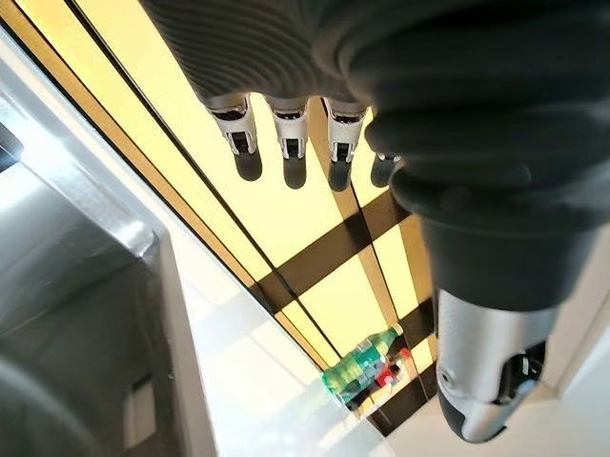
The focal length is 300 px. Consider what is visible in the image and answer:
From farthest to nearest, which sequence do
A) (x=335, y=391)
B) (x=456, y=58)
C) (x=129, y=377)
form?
(x=335, y=391), (x=129, y=377), (x=456, y=58)

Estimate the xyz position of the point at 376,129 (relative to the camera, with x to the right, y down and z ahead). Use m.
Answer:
(0.015, -0.027, 0.069)

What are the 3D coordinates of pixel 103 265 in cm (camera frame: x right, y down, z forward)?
(-23.7, 2.2, 34.2)

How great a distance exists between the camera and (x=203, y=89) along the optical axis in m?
0.092

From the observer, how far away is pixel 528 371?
0.094m

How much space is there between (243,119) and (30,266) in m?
0.338

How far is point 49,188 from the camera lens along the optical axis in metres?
0.290

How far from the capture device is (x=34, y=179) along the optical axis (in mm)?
281

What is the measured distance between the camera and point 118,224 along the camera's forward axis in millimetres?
334

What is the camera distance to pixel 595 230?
0.200 feet

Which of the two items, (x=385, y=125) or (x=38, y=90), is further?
(x=38, y=90)

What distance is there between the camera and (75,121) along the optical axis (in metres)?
0.311

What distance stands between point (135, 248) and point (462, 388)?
0.357 metres

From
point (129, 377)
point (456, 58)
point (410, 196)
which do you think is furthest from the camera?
point (129, 377)

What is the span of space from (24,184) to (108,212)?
0.070 metres

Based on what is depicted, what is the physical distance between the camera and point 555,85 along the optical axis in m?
0.049

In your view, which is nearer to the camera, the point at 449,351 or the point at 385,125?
the point at 385,125

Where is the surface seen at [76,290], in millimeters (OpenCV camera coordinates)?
(-269, 52, 345)

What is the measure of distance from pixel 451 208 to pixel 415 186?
0.010 meters

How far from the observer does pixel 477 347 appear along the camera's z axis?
92 mm

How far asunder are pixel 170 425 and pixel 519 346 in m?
0.195

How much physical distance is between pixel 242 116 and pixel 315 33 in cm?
6.6

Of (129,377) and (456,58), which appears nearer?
(456,58)
